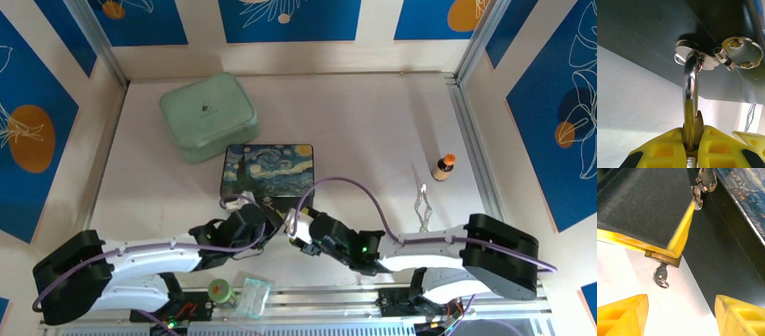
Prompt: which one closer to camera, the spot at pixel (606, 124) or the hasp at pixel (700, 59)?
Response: hasp at pixel (700, 59)

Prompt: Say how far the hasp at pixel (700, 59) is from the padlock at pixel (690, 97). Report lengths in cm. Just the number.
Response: 2.0

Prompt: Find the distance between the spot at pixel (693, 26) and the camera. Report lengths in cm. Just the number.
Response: 5.6

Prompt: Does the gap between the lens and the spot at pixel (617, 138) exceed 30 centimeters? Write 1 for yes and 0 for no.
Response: 0

